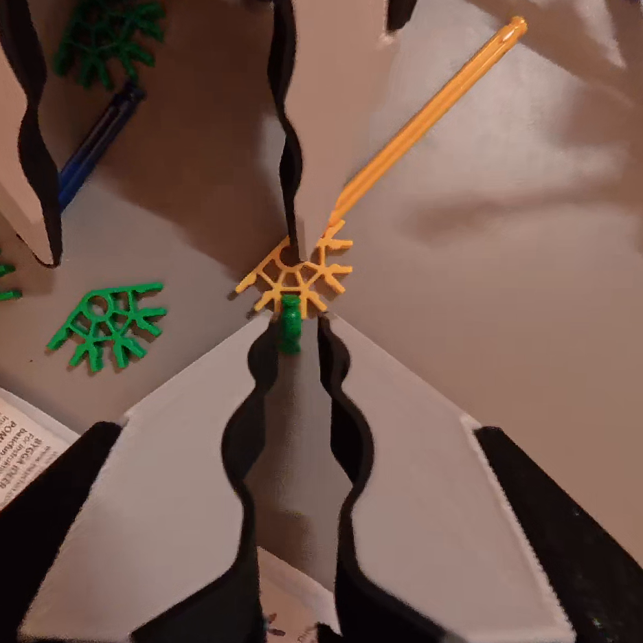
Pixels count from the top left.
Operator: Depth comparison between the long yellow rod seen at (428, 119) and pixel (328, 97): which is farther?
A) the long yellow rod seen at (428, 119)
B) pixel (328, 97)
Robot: A
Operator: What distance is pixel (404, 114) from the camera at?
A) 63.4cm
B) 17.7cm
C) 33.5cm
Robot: B
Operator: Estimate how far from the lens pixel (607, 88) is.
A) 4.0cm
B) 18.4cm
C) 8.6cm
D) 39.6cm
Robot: B
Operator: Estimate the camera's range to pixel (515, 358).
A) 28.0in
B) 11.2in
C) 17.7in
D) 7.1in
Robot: D
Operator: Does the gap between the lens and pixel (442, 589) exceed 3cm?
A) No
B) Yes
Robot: B
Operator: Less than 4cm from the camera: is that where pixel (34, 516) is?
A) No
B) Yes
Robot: A
